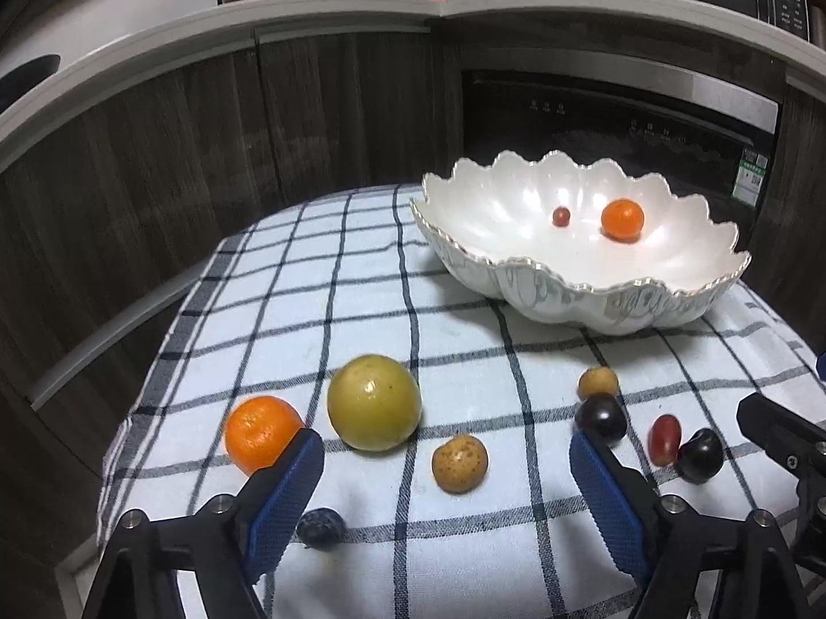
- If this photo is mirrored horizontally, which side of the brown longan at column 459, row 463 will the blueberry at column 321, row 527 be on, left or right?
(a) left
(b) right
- b
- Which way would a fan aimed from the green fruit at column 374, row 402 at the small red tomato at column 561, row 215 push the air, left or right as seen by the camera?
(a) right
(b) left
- a
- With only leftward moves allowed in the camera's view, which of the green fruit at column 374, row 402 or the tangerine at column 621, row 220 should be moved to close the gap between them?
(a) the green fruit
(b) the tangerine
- b
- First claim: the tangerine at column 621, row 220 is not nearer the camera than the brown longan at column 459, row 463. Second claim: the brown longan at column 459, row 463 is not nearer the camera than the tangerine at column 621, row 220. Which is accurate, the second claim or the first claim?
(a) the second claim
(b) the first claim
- b
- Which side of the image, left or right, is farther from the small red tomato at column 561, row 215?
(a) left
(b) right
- a
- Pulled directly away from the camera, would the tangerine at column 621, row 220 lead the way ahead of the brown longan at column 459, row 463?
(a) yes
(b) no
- a
